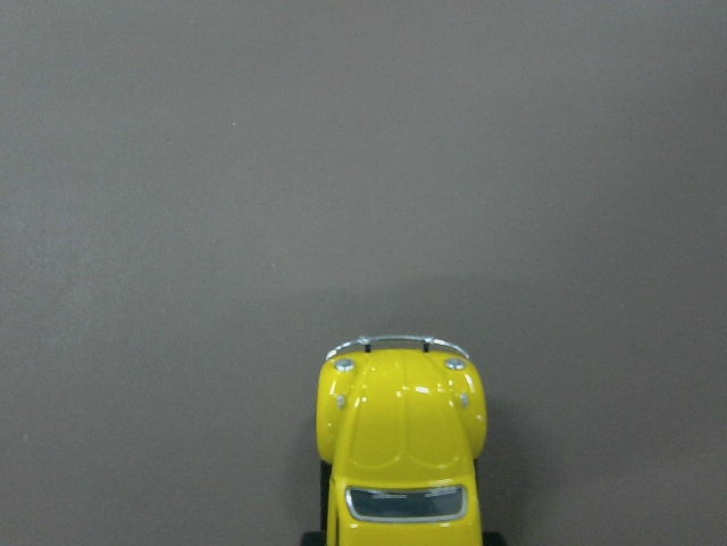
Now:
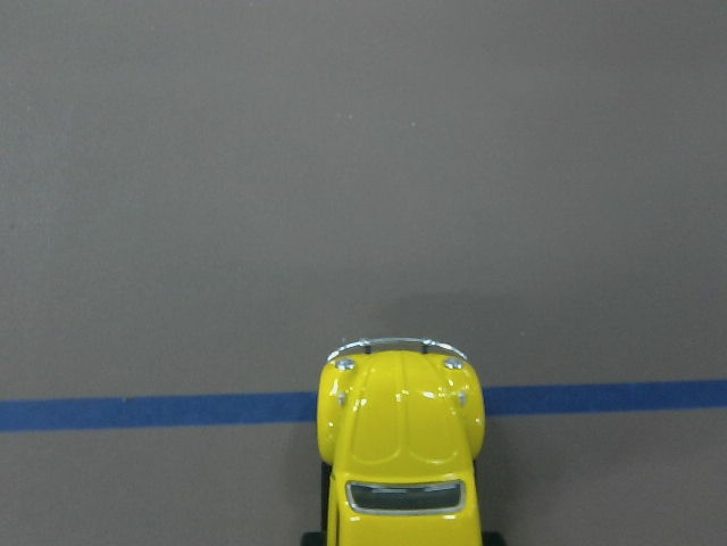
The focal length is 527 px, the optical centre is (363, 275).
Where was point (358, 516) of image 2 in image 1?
moved
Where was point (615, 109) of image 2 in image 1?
[714, 351]
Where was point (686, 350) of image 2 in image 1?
out of view
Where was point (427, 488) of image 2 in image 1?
moved
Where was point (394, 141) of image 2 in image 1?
hidden
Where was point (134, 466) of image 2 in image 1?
out of view
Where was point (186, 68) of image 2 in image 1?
[205, 354]
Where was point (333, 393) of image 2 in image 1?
moved
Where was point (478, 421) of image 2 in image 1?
moved
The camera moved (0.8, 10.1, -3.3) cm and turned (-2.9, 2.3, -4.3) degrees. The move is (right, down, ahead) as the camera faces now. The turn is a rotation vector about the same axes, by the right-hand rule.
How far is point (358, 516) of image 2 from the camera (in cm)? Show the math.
Match in image 1: it moved, so can't triangulate
Estimated depth ≈ 12.1 cm
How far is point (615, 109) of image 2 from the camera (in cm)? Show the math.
Match in image 1: (714, 351)
Lens distortion: small
With the camera's turn undone = (714, 351) rotated by (2.9, -2.3, 4.3) degrees = (677, 347)
Disparity in y = 347 - 109 = 238 px
Pixels from centre = 347 - 275 = 72 px
Depth = (focal length * move down - pixels from centre * move ahead) / disparity = (527 * 10.1 - 72 * (-3.3)) / 238 = (5322.7 - (-237.6)) / 238 = 5560.3 / 238 = 23.4 cm
